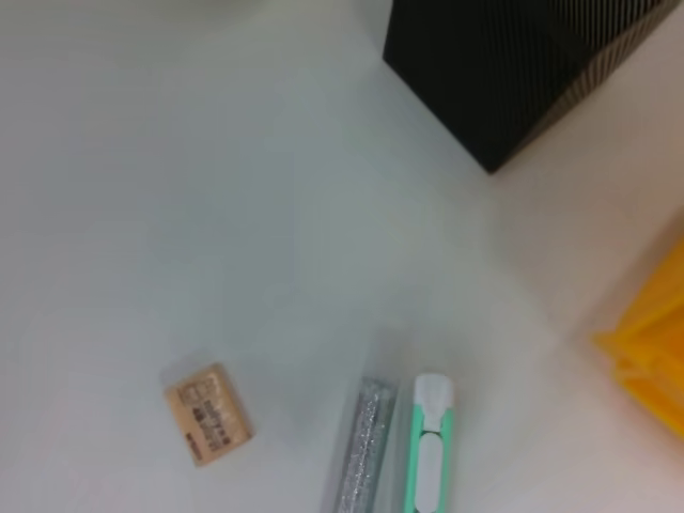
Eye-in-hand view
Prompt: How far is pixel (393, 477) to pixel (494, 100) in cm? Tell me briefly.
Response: Approximately 14.7 cm.

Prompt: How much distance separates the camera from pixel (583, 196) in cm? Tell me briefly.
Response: 27.6 cm.

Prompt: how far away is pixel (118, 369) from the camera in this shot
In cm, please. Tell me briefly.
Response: Maybe 25.5 cm.

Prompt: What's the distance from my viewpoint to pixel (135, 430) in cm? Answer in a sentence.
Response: Pixel (135, 430) sits about 25.1 cm away.

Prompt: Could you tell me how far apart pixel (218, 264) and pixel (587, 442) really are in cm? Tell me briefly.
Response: Somewhere around 16.3 cm.

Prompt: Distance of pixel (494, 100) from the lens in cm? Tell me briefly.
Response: 23.5 cm or so.

